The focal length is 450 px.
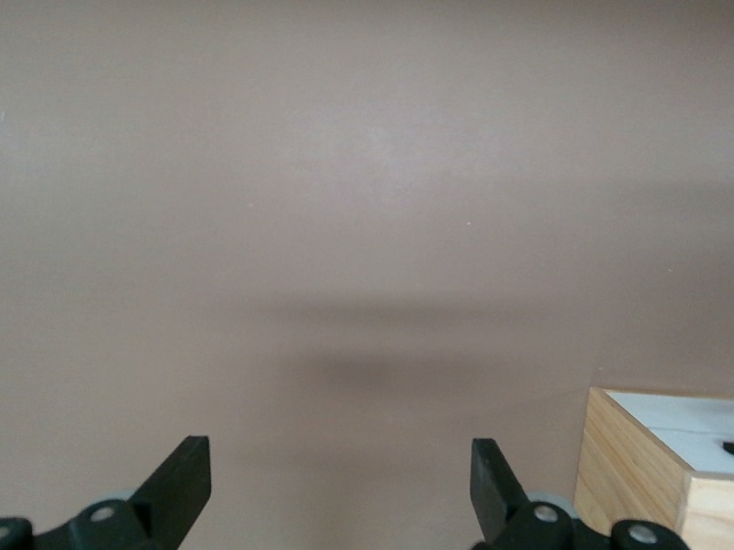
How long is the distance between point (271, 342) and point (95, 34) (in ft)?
1.454

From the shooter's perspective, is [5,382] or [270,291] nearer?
[270,291]

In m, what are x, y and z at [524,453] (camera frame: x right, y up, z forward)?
(0.210, -0.237, 0.604)

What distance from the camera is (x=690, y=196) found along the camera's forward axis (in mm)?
540

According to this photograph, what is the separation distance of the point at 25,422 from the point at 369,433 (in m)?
0.495

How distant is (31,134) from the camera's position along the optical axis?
0.570 metres

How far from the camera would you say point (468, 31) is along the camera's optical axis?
524mm

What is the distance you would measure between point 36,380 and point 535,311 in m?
0.695

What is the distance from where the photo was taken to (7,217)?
1.935ft

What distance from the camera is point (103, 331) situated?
23.93 inches

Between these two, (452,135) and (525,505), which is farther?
(452,135)

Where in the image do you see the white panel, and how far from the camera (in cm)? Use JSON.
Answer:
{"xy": [688, 415], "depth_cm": 51.5}

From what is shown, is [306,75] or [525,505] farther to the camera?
[306,75]

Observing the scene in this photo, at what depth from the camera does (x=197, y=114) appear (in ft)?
1.824

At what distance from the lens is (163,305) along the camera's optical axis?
23.55 inches

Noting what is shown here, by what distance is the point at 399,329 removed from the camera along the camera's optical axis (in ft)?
1.924

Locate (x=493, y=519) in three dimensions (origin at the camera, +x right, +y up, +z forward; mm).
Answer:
(34, -66, 121)

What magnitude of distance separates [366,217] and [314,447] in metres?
0.326
